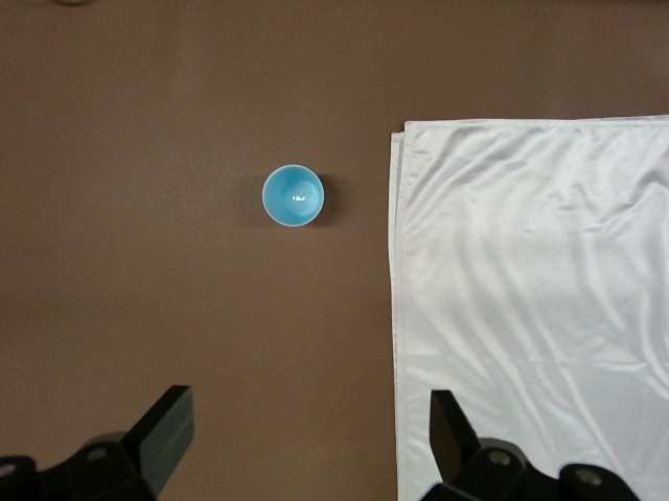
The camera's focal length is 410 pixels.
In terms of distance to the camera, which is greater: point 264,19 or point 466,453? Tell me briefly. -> Point 264,19.
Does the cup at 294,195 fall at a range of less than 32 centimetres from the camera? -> No
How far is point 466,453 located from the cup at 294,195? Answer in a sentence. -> That's roughly 50.0 centimetres.
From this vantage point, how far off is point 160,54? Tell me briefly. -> Estimated at 57.4 centimetres.
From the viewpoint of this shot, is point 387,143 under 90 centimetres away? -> Yes
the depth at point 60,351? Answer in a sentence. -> The depth is 61.9 centimetres.
